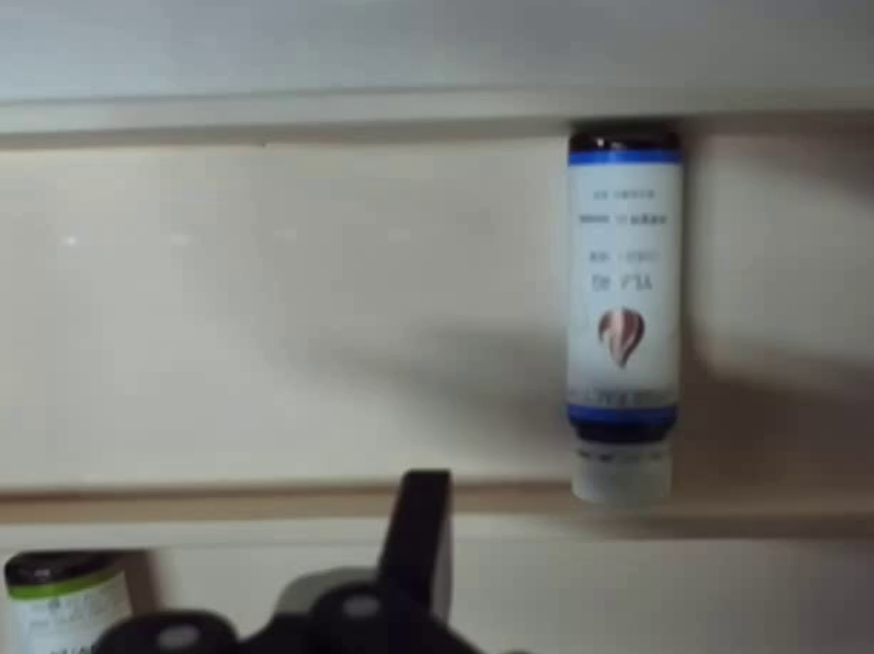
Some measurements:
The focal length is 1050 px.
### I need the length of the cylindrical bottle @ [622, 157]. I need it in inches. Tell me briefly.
3.1 inches, roughly.

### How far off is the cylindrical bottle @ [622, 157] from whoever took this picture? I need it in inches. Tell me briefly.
Approximately 8.2 inches.

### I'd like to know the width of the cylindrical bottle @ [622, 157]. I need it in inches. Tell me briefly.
About 0.9 inches, judging by the image.

